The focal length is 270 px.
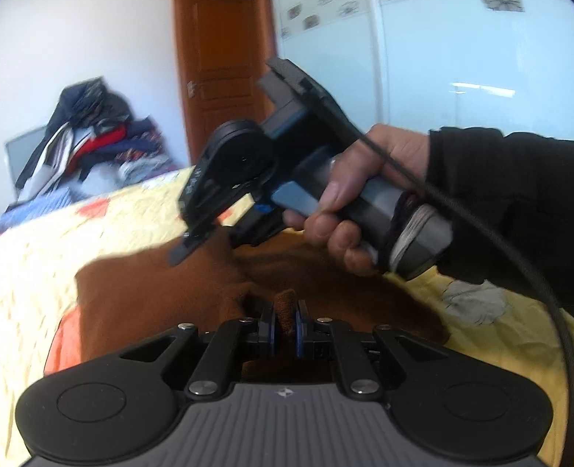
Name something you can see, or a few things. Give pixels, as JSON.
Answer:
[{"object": "brown ribbed knit garment", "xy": [160, 285]}]

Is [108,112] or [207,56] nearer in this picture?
[108,112]

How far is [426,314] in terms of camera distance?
18.6cm

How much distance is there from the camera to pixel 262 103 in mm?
2568

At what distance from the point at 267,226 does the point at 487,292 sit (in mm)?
221

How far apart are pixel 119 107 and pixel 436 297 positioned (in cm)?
218.7

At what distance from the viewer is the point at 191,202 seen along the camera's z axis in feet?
0.605

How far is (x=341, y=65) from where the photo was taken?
39.67 inches

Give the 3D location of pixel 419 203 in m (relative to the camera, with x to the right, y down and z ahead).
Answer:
(0.072, -0.017, 0.138)

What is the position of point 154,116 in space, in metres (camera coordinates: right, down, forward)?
(-1.163, -1.038, 2.072)

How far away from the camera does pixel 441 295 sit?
0.221 m

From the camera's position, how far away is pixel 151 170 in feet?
6.157

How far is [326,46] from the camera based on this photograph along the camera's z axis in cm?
103.8

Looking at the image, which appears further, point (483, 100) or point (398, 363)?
point (483, 100)

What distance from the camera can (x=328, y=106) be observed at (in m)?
0.153

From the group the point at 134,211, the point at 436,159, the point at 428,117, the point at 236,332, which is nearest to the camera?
the point at 236,332

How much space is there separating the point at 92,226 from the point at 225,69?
237.8cm

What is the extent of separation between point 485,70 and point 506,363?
2.550 feet
